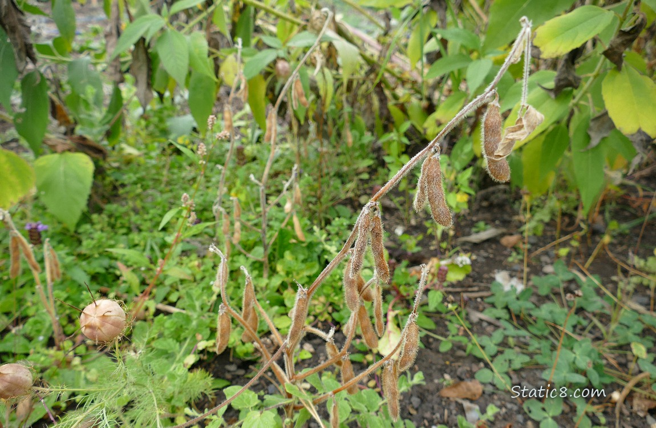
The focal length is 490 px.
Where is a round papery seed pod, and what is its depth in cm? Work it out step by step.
Location: (103, 320)
Opposite edges: (82, 328), (125, 311)
Span in the image = √((125 − 82)² + (328 − 311)²) = 46 px
True span ≈ 2.7 cm
Depth = focal length × true span ÷ span in the image = 490 × 2.7 ÷ 46 = 28.8 cm
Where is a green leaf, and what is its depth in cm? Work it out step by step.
Location: (586, 160)
Opposite edges: (580, 112), (586, 213)
Span in the image = √((586 − 580)² + (213 − 112)²) = 101 px
True span ≈ 10.6 cm
Depth = focal length × true span ÷ span in the image = 490 × 10.6 ÷ 101 = 51.4 cm
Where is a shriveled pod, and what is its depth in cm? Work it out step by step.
Location: (436, 190)
Opposite edges: (429, 156), (444, 226)
Span in the image = √((444 − 429)² + (226 − 156)²) = 72 px
True span ≈ 4.2 cm
Depth = focal length × true span ÷ span in the image = 490 × 4.2 ÷ 72 = 28.6 cm
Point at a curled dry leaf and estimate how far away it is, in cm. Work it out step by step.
Location: (463, 391)
Opposite edges: (440, 392), (482, 388)
Span in the image = √((482 − 440)² + (392 − 388)²) = 42 px
True span ≈ 4.2 cm
Depth = focal length × true span ÷ span in the image = 490 × 4.2 ÷ 42 = 49.0 cm
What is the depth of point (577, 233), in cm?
69.0
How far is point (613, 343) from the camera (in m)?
0.521
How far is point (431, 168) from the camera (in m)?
0.279
